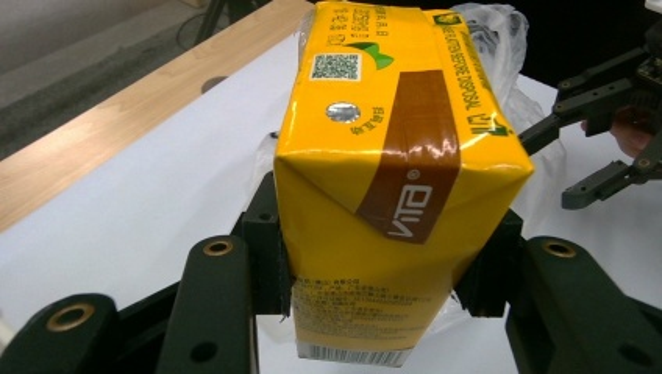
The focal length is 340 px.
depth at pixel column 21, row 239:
256 millimetres.
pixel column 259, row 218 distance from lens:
78 millimetres.
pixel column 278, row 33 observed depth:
485 millimetres.
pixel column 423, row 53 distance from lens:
78 millimetres.
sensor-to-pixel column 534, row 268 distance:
66 millimetres.
